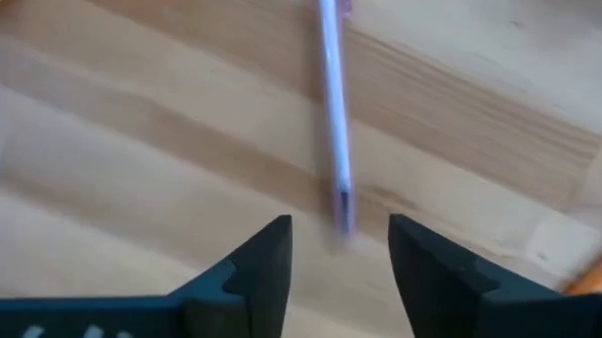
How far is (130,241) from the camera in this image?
15.1cm

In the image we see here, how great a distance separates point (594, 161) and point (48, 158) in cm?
24.2

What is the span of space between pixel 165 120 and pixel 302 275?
92 millimetres

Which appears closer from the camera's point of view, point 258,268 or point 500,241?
point 258,268

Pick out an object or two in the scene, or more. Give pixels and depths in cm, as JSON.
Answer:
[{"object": "pale purple pen", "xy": [332, 110], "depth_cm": 14.0}]

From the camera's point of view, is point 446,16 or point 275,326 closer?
point 275,326

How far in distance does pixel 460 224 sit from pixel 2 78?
20.6cm

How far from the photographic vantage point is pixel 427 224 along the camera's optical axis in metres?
0.149

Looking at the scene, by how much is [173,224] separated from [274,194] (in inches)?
1.86

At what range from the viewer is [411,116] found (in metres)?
0.140

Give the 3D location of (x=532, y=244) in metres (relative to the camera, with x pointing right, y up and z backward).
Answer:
(0.110, -0.036, -0.150)

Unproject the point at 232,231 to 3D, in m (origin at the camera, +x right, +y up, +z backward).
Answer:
(-0.031, -0.028, -0.150)

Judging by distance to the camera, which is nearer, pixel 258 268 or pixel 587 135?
pixel 258 268

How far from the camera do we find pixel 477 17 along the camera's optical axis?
0.435ft

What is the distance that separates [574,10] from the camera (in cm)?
13.2

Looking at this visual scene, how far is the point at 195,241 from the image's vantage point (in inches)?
5.92

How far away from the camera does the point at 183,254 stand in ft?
0.497

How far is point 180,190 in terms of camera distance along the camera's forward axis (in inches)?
5.76
